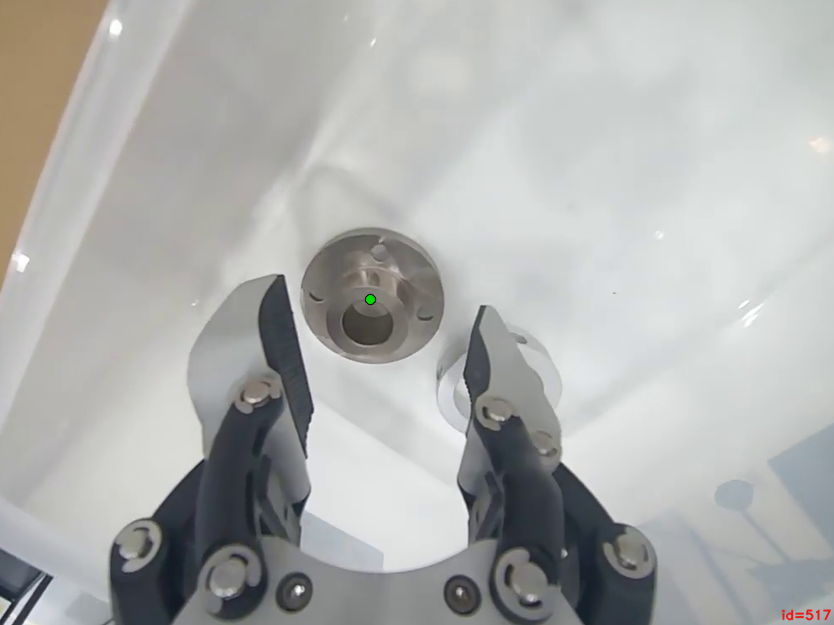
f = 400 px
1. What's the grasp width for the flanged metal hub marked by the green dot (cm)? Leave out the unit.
5.5
